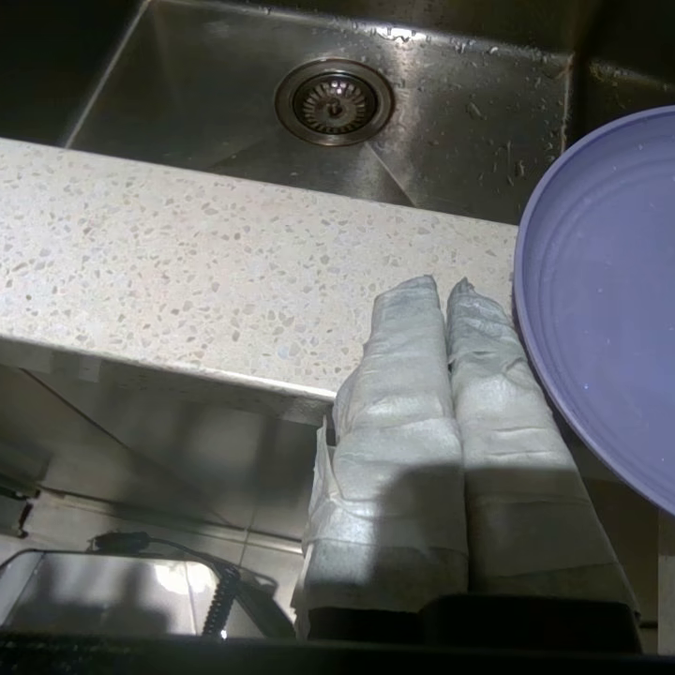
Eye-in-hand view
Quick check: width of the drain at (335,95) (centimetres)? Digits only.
11.4
